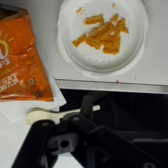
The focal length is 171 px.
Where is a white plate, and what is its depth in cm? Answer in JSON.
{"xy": [131, 48], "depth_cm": 29.5}
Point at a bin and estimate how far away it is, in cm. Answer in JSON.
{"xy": [128, 87], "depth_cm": 32.9}
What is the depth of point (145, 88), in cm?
33.2
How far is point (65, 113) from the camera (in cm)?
34.1
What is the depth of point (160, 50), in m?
0.30
